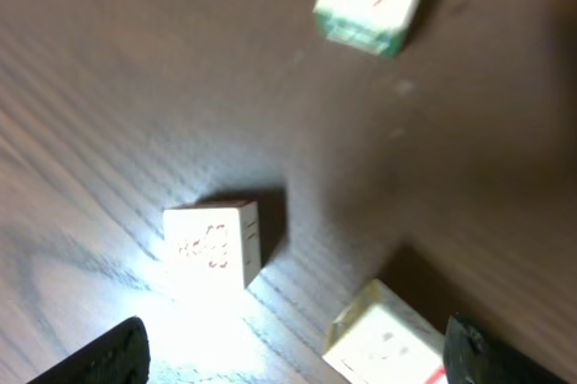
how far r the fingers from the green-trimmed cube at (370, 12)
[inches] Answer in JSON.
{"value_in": 4.2}
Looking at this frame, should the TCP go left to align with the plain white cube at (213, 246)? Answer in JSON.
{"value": true}
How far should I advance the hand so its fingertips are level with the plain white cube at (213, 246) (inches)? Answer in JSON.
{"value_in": 2.2}
